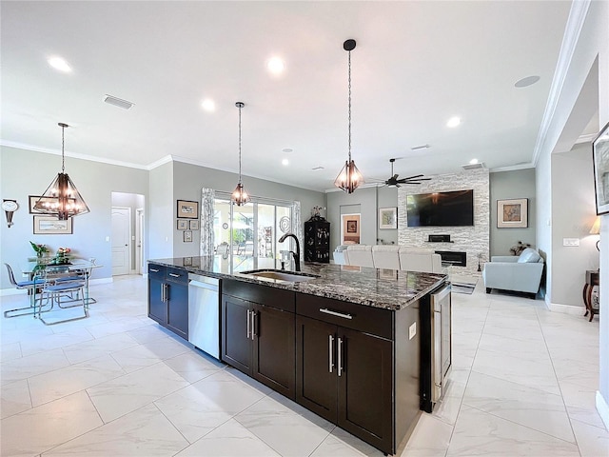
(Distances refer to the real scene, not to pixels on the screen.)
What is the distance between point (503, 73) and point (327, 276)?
9.62ft

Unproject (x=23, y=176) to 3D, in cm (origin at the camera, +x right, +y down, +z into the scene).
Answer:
(-577, -106, 564)

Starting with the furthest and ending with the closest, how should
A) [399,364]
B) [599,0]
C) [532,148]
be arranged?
[532,148], [599,0], [399,364]

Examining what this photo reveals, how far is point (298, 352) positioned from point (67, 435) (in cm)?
155

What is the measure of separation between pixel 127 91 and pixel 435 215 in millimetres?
7961

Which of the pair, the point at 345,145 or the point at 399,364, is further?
the point at 345,145

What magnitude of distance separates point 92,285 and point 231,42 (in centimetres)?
664

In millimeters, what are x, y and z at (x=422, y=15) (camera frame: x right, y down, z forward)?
(933, -1689, 2184)

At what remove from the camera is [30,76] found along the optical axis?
3.07 m

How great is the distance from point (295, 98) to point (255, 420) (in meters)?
3.44

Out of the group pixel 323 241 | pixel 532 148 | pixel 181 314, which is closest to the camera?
pixel 181 314

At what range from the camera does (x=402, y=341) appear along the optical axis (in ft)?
5.22

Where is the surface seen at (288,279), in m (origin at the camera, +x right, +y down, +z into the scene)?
(-0.15, 0.50, 2.71)

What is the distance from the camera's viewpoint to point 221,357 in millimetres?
2600

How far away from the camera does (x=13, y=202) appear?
5520 mm

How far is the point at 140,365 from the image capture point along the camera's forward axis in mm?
2678

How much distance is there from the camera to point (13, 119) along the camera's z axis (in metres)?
4.32

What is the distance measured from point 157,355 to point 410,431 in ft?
8.19

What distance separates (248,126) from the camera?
4531 mm

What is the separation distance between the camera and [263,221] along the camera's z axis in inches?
350

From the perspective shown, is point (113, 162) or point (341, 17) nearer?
point (341, 17)

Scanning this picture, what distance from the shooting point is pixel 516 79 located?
310 cm

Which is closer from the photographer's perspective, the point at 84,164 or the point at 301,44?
the point at 301,44
